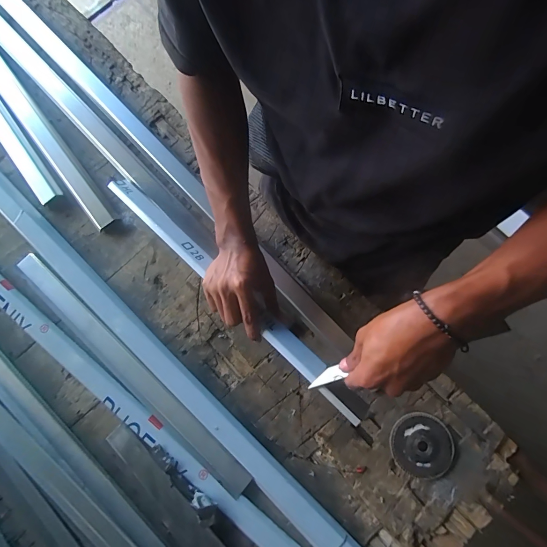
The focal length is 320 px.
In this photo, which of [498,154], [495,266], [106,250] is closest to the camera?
[498,154]

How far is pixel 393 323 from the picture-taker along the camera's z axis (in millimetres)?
315

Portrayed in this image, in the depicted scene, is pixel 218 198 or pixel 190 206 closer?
pixel 218 198

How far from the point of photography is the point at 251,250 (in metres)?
0.453

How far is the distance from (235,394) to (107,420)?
0.210m

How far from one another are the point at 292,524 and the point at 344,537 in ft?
0.256

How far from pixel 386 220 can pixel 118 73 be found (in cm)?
63.4

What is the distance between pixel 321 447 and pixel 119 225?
0.520 metres

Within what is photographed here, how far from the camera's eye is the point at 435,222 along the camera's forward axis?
329 mm

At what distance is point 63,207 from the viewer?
1.923 feet

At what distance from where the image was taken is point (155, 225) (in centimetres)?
51.7

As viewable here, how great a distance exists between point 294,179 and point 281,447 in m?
0.412

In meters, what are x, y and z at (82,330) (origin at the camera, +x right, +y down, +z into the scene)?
(-0.333, 0.099, 0.556)

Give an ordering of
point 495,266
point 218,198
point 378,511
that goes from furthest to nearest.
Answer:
point 378,511 → point 218,198 → point 495,266

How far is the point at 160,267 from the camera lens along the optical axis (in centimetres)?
57.2

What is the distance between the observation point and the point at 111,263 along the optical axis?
57.4 cm

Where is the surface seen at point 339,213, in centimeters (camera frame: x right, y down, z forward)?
(7.8, -7.1, 37.8)

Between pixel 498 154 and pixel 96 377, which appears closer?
pixel 498 154

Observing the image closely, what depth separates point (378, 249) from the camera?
16.59 inches

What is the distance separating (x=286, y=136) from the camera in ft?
1.207

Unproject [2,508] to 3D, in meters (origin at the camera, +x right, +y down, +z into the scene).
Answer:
(-0.422, 0.366, 0.496)

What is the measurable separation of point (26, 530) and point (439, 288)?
0.686 m

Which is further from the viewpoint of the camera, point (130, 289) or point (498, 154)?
point (130, 289)
